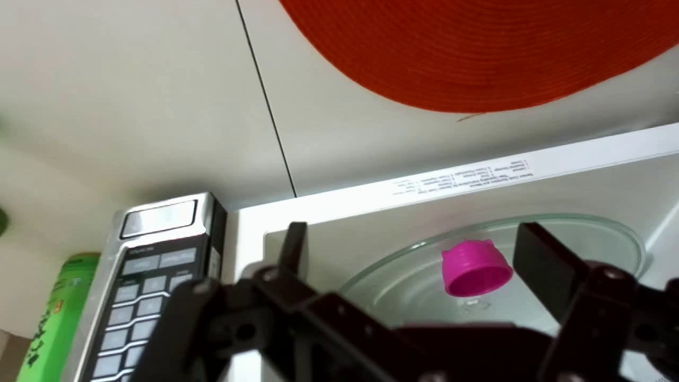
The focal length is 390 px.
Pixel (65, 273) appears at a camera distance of 419 mm.
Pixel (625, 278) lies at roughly 113 mm from the camera.
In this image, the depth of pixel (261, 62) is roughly 285 mm.
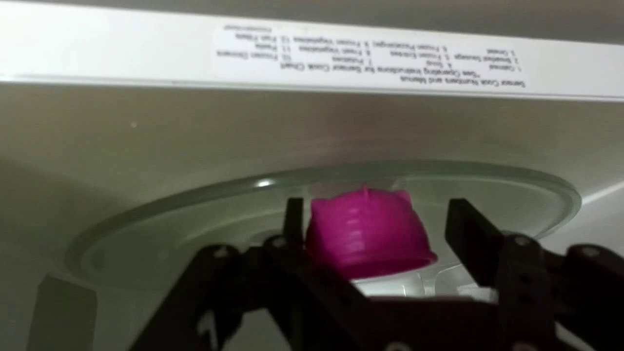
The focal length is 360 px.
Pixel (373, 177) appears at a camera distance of 153 mm.
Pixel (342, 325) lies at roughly 77 mm from the camera.
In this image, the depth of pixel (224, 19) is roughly 130 mm.
